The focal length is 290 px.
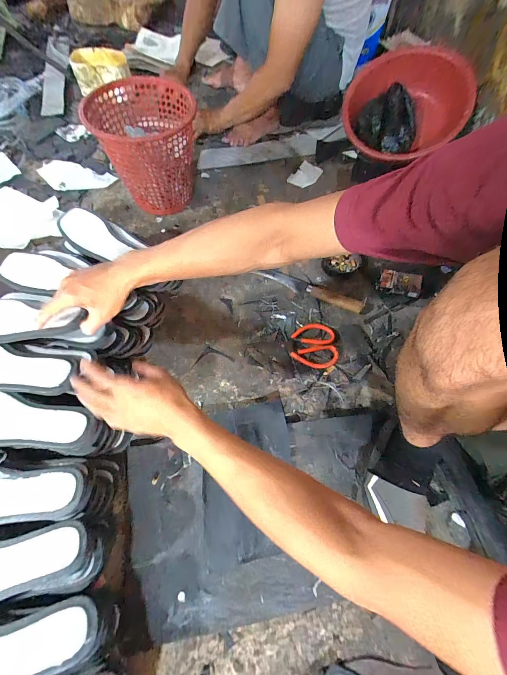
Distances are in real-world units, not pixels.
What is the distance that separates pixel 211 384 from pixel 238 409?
82mm

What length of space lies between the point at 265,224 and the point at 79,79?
1.27m

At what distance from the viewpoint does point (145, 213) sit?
856mm

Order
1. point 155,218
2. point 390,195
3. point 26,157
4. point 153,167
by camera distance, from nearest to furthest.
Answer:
point 390,195 → point 153,167 → point 155,218 → point 26,157

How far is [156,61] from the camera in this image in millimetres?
1223

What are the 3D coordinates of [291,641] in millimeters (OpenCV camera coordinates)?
(59, 477, 450)

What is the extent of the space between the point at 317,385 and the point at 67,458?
48.6 centimetres

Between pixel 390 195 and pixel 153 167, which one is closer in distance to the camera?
pixel 390 195

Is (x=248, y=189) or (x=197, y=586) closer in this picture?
(x=197, y=586)

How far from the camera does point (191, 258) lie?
395mm

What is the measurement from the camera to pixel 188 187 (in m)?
0.82

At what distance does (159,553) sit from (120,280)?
1.485 feet

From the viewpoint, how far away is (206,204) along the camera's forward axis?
0.87 meters

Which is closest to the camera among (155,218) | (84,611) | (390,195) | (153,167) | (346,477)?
(390,195)

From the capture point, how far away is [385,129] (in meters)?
0.84

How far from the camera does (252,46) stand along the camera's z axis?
853 millimetres

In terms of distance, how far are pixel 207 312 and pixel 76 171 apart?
2.201ft

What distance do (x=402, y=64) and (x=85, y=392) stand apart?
119.9 centimetres

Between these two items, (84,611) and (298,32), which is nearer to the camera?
(84,611)

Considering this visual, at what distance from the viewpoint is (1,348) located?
1.523 feet

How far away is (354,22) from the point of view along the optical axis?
797 mm

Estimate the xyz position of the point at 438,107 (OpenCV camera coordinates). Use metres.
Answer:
(0.539, -0.672, 0.836)

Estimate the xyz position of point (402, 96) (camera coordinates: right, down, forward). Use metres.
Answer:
(0.435, -0.705, 0.838)
